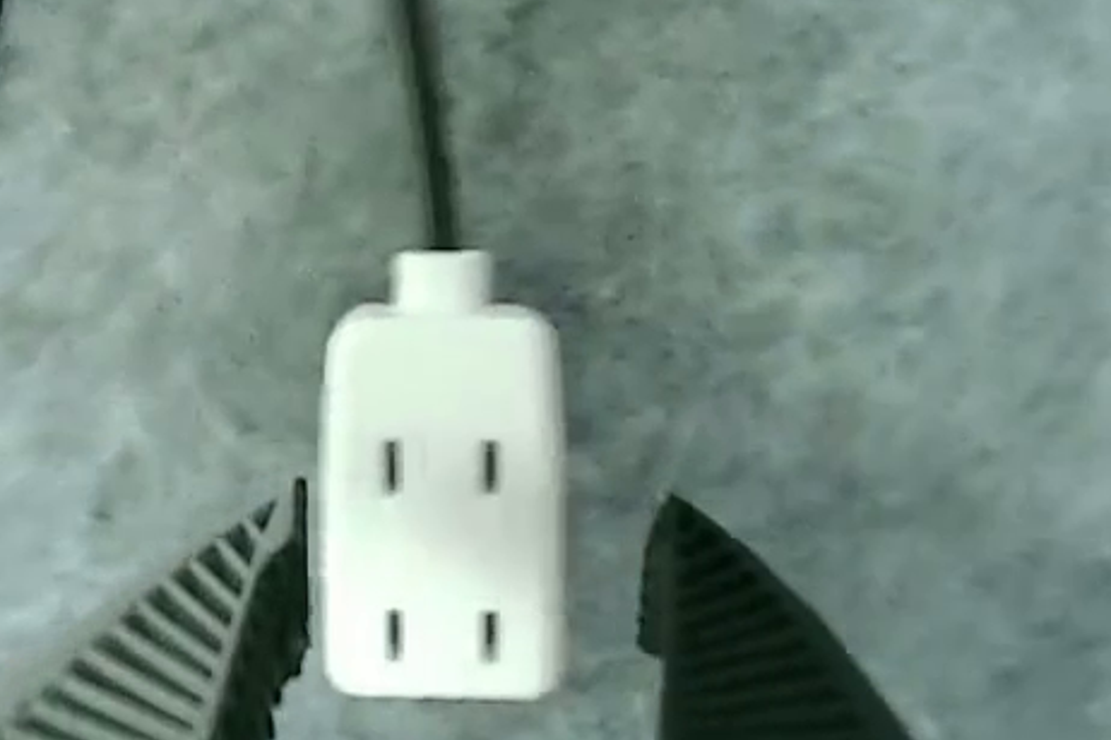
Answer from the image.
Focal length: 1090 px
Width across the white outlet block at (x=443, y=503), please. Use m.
roughly 0.028 metres
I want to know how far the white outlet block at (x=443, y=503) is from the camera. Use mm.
roughly 123 millimetres
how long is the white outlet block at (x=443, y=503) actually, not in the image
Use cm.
roughly 5.1 centimetres
